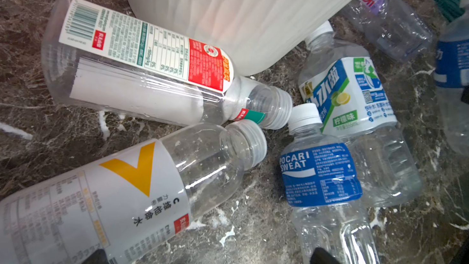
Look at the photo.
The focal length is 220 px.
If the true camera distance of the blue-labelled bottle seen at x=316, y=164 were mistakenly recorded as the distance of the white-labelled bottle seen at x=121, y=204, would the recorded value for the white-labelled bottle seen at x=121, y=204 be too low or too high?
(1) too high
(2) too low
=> 1
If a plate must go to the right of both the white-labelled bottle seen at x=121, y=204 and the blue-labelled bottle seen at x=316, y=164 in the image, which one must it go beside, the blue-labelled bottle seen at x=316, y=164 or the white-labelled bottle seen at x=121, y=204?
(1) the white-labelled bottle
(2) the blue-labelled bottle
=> 2
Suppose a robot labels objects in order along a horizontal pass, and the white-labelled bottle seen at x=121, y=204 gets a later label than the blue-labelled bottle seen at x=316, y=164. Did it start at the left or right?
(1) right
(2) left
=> 1
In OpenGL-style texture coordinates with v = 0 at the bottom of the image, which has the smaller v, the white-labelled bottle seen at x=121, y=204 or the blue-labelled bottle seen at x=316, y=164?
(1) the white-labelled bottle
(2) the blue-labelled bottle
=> 1
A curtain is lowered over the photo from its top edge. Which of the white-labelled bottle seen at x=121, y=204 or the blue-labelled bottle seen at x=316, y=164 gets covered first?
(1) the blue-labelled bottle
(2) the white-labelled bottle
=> 1
